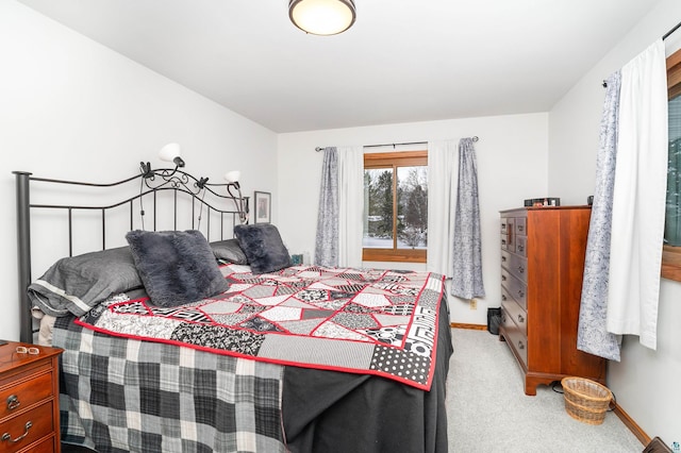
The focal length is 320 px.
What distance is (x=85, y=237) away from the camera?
204cm

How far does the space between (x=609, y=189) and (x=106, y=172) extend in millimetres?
3250

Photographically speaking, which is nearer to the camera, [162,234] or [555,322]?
[162,234]

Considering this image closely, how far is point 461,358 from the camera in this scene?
9.70 feet

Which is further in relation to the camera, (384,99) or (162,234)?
(384,99)

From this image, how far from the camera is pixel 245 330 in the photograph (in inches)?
53.8

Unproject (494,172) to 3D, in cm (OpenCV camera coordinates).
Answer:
(181, -63, 375)

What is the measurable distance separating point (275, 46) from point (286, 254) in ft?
5.81

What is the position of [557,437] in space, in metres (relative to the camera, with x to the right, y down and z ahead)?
(1.29, 1.26, 1.91)

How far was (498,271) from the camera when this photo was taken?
3.73 meters

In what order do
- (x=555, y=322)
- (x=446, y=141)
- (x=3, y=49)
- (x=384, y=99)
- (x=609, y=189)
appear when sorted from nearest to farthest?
(x=3, y=49), (x=609, y=189), (x=555, y=322), (x=384, y=99), (x=446, y=141)

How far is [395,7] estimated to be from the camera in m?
1.76

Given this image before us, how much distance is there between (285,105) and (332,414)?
9.79 ft

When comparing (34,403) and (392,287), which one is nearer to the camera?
(34,403)

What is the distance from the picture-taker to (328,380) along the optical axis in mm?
1116

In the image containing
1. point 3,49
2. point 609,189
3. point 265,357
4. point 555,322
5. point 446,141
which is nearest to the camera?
point 265,357

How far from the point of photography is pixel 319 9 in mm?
1507

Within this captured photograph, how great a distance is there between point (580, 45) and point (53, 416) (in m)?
3.63

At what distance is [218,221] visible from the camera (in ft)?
10.8

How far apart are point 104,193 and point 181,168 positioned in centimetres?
72

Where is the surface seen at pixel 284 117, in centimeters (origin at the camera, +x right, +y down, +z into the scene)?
(-65, -128, 374)

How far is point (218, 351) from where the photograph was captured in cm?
127

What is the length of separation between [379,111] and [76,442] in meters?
3.50
